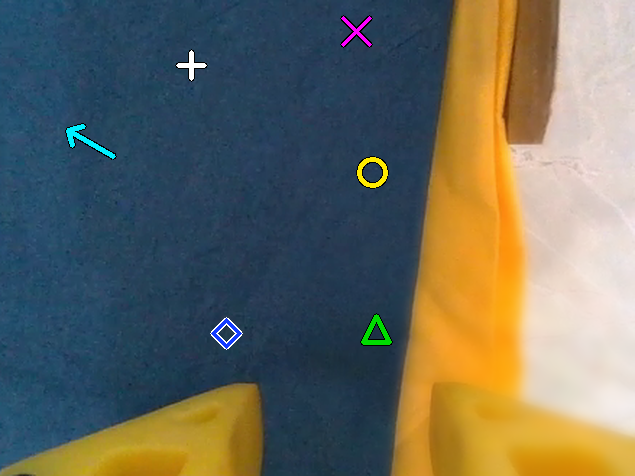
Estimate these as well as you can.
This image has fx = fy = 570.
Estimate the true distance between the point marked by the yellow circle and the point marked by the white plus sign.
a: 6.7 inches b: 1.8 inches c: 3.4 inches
b
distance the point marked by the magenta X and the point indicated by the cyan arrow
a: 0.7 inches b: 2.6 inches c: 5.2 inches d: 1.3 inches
b
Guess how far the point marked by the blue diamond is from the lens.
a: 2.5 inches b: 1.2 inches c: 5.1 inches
c
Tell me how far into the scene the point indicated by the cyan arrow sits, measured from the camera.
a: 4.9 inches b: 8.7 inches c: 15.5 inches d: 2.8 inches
a
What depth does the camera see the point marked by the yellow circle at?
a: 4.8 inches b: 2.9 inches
a
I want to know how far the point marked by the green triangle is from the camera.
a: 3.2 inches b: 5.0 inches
b
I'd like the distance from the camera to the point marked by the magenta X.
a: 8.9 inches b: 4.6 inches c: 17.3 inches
b
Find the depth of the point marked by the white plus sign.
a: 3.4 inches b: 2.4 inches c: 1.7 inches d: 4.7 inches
d
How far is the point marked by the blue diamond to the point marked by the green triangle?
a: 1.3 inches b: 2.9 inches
a
